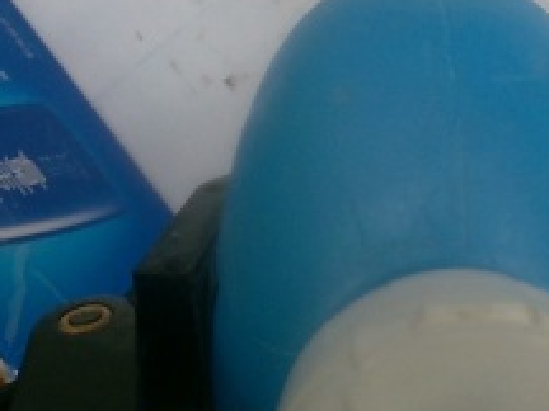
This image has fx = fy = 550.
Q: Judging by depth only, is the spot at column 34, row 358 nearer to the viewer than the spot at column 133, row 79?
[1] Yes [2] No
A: 1
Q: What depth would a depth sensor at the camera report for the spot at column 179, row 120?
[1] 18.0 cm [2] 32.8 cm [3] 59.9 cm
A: 2
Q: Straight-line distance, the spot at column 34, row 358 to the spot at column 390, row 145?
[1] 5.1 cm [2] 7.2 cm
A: 1
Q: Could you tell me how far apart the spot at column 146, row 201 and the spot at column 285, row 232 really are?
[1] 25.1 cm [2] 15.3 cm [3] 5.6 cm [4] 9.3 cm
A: 1
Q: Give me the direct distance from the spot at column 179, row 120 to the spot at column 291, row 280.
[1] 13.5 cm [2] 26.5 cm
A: 2
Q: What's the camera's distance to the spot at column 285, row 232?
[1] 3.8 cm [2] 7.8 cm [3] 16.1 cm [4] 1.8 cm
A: 2
